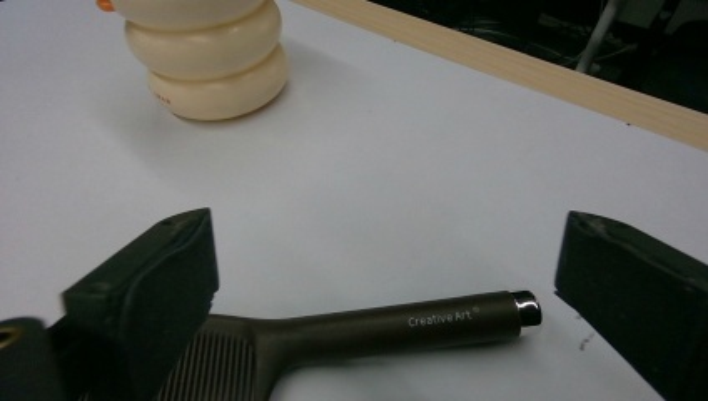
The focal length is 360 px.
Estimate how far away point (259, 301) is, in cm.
16.9
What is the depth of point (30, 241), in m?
0.20
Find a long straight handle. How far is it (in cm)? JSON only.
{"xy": [493, 316], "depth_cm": 14.2}
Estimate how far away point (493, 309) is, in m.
0.14
